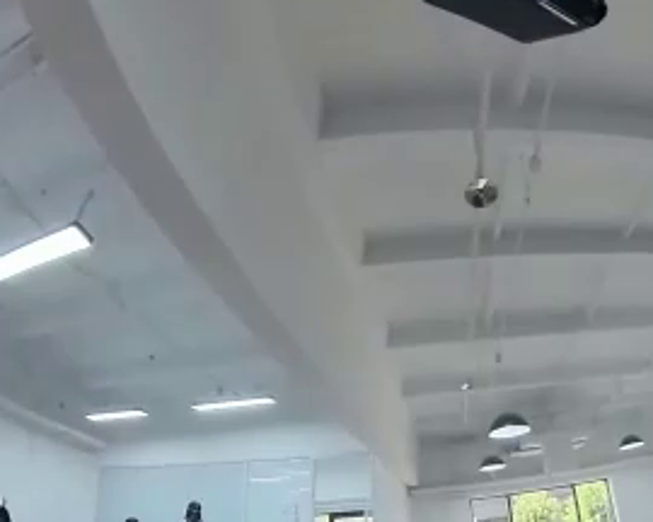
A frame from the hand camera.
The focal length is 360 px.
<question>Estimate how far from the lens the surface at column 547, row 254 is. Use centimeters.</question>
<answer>316.5 centimeters.</answer>
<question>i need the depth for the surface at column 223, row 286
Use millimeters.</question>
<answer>Its depth is about 1682 millimeters.</answer>
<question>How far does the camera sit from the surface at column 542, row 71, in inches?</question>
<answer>Somewhere near 82.2 inches.</answer>
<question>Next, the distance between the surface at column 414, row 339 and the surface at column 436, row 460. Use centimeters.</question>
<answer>It comes to 297.2 centimeters.</answer>
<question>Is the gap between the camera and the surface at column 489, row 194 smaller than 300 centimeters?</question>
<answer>yes</answer>
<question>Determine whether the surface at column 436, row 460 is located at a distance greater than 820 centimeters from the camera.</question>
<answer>no</answer>
